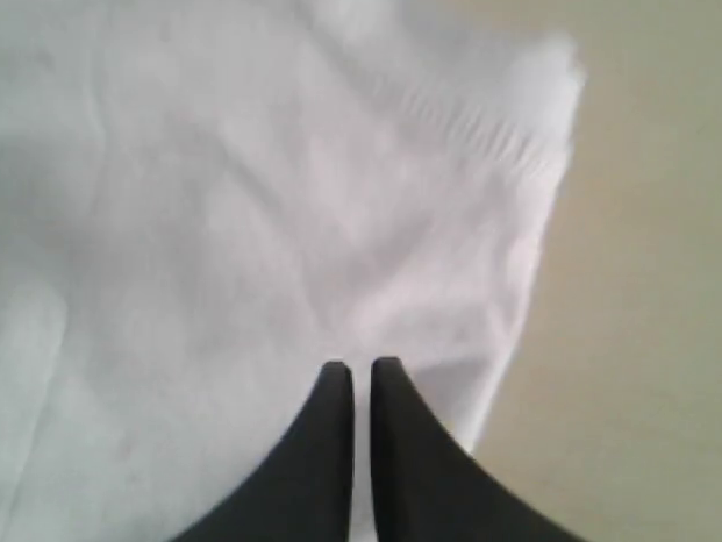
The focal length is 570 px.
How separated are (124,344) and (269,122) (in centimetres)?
8.9

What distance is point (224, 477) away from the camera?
0.629 feet

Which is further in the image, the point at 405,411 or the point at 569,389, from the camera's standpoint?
the point at 569,389

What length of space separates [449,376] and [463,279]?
31 mm

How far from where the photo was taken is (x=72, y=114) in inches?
7.79

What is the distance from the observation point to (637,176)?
18.2 cm

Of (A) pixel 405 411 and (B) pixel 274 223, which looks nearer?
(A) pixel 405 411

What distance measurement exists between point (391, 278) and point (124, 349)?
0.303ft

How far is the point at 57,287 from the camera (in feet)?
0.64

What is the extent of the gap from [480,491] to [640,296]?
133mm

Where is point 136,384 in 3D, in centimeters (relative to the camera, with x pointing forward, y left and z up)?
(19.4, 7.5, -3.8)

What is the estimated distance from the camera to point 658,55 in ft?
0.60

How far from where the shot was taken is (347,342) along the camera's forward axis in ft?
0.62

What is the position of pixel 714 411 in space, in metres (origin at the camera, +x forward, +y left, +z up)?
(0.181, -0.109, -0.043)

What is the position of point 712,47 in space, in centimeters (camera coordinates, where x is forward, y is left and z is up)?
(17.9, -11.0, 7.0)

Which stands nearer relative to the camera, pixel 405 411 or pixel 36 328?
pixel 405 411

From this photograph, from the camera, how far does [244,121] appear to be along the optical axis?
19.5cm

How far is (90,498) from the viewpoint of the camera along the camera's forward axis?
0.20m

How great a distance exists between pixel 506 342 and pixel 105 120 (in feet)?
0.51

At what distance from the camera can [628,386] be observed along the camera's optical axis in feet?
0.60
